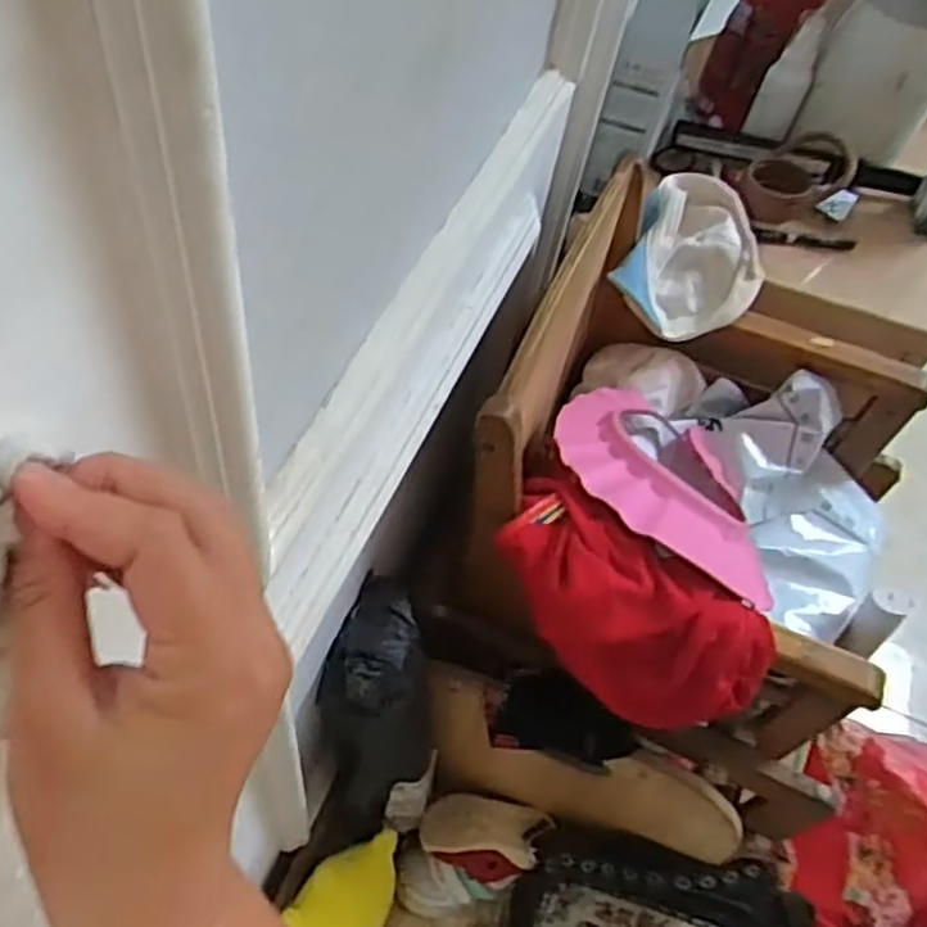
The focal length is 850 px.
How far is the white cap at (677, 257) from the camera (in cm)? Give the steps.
Edge pixels: (731, 188), (656, 337)
Actual size: about 17.7 cm
Size in pixels = sqrt((731 - 656)^2 + (337 - 188)^2) = 167 px
Depth = focal length * actual size / size in pixels = 850 * 17.7 / 167 = 90.1 cm
